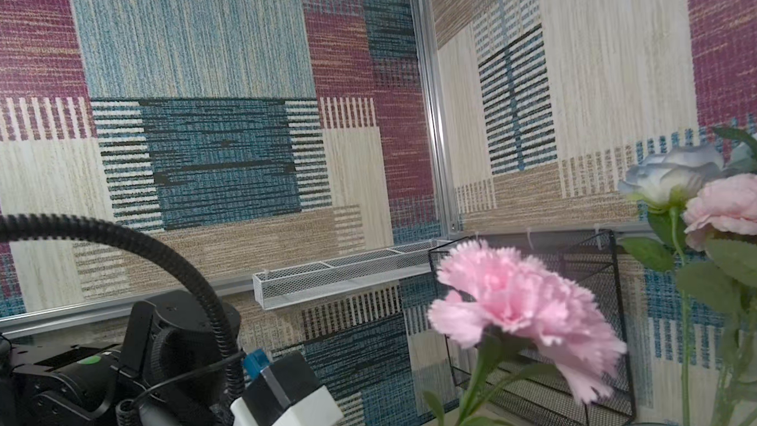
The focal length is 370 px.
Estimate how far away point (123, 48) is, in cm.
63.6
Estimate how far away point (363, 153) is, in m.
0.845
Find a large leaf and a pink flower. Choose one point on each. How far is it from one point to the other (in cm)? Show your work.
Large leaf: pixel (744, 261), depth ≈ 28.5 cm
Pink flower: pixel (733, 206), depth ≈ 30.0 cm
Gap in the image plane ≈ 4.2 cm
Depth gap = 30.0 - 28.5 = 1.5 cm
Total distance = √(gap in the image plane² + depth gap²) = √(4.2² + 1.5²) = 4.5 cm
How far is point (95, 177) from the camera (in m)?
0.629
